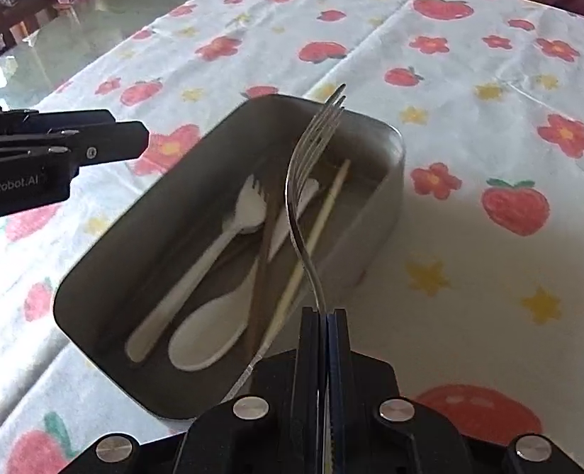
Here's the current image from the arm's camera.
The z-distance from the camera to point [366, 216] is 22.0 cm.
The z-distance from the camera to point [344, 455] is 7.3 cm.
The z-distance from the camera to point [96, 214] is 32.5 cm.
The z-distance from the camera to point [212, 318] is 23.8 cm.
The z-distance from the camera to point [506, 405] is 19.3 cm.
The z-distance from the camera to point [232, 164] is 30.5 cm.
